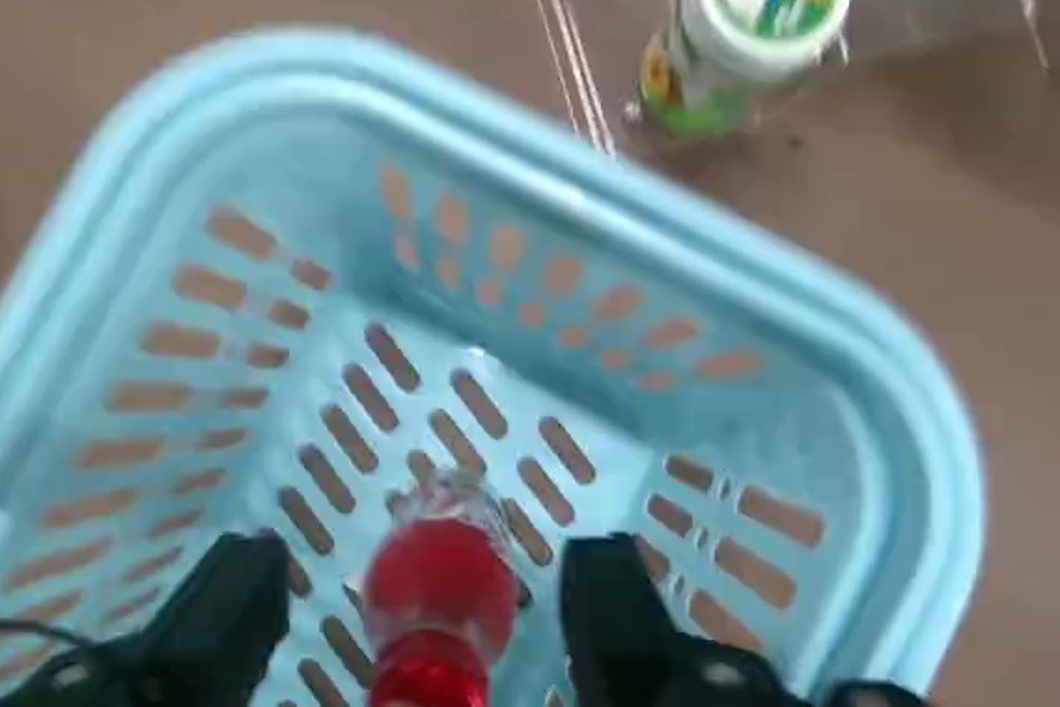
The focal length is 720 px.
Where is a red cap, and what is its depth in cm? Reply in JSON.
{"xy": [428, 696], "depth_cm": 15.7}
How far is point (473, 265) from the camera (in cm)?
26.9
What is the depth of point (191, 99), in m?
0.173
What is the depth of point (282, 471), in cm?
34.4
